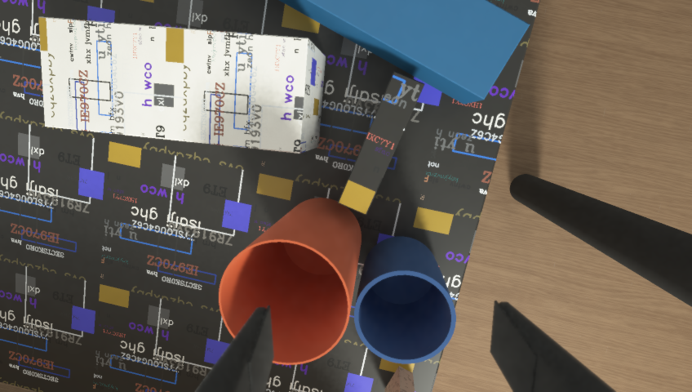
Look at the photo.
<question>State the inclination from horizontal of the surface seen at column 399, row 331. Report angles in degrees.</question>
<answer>89</answer>
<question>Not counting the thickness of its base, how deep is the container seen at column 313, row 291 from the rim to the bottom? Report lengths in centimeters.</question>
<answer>14.1</answer>
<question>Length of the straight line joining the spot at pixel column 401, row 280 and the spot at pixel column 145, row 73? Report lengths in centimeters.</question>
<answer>28.5</answer>
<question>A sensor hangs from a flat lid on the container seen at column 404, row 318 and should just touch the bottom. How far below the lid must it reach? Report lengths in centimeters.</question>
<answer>9.0</answer>
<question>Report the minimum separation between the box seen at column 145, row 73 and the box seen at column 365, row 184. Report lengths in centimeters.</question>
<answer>4.0</answer>
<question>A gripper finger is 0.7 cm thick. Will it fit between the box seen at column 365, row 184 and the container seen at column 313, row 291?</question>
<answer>Yes</answer>
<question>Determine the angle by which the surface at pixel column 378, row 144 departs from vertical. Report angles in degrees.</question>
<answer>90</answer>
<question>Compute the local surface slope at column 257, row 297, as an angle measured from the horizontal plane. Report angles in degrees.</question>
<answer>89</answer>
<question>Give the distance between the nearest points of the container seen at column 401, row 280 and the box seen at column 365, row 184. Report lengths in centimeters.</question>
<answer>4.1</answer>
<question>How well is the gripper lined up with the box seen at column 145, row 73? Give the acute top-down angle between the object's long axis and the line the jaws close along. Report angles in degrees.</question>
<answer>7</answer>
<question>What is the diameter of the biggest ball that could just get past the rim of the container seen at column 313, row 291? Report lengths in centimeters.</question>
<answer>8.2</answer>
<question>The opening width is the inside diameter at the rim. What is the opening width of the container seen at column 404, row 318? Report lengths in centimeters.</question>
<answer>6.9</answer>
